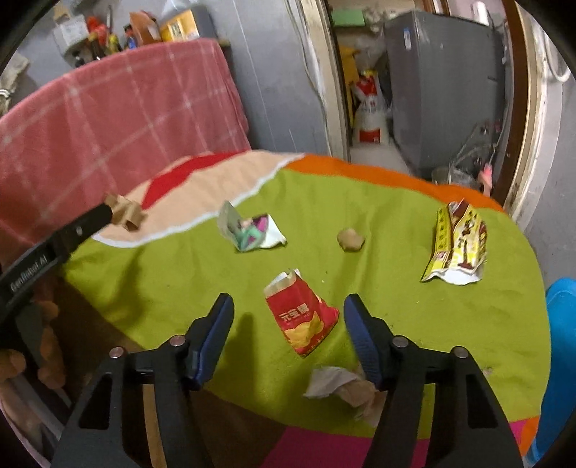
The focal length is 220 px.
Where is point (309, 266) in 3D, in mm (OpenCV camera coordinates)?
(18, 19, 163)

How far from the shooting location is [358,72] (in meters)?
1.09

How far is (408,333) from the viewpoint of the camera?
0.382ft

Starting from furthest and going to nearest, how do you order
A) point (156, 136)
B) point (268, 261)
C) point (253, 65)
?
point (253, 65)
point (156, 136)
point (268, 261)

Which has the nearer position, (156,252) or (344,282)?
(344,282)

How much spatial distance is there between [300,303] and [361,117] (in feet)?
4.87

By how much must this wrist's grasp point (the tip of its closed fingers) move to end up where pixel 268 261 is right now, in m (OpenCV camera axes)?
(-0.014, -0.020, 0.041)

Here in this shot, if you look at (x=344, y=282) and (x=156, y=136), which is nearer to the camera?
(x=344, y=282)

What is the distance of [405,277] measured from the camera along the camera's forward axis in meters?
0.14

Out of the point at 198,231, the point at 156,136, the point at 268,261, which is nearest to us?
the point at 268,261

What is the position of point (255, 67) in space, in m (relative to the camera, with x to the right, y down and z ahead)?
(-0.081, -0.456, 0.450)

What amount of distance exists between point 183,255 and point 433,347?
7.98 inches

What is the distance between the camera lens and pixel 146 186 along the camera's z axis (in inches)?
8.97

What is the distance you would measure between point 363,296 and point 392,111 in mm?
1418

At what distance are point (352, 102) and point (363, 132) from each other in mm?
219

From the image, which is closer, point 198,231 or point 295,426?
point 295,426

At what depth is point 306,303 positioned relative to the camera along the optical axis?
0.364 ft

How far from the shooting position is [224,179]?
23.9cm

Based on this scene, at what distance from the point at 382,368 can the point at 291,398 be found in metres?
0.06

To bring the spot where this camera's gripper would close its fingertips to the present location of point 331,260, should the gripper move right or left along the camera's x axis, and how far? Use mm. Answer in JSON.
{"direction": "right", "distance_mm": 33}

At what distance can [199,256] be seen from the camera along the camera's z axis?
0.579 feet

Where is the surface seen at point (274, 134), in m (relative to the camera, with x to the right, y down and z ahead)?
(-0.032, -0.311, 0.594)

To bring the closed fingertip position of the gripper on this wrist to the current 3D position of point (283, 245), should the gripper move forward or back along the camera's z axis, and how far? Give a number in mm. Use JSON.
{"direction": "forward", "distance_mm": 51}

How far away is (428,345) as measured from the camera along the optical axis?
4.20 inches

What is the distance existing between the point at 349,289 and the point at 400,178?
16.0 cm

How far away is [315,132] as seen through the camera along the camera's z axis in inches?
22.40

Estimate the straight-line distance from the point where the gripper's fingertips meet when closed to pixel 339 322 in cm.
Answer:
3.6
